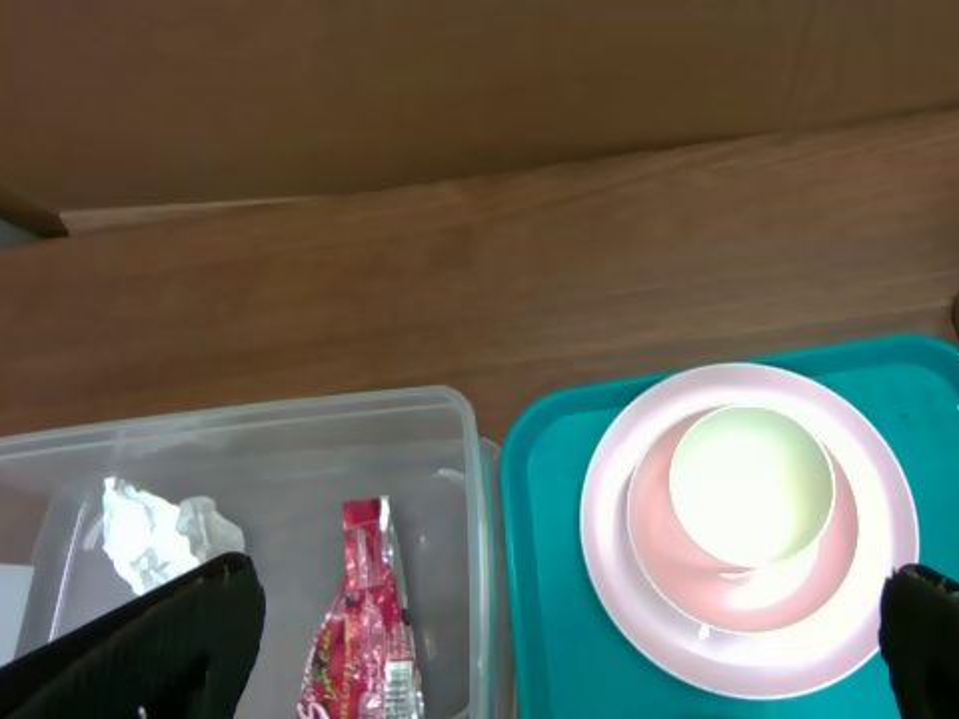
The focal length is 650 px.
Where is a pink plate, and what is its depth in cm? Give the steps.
Pixel: (776, 666)
Endpoints: (678, 678), (810, 382)
Size in pixels = sqrt((810 - 678)^2 + (678 - 382)^2) = 324 px
Physical size ≈ 18.3 cm
Distance = focal length * physical size / size in pixels = 650 * 18.3 / 324 = 36.7 cm
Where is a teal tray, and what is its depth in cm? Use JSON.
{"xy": [922, 390], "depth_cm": 40.1}
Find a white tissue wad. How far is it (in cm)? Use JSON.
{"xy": [162, 538], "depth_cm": 36.2}
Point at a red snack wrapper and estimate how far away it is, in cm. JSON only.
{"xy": [362, 682], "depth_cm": 35.7}
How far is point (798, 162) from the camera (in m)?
0.483
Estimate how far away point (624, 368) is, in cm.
43.7
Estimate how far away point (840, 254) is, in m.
0.449
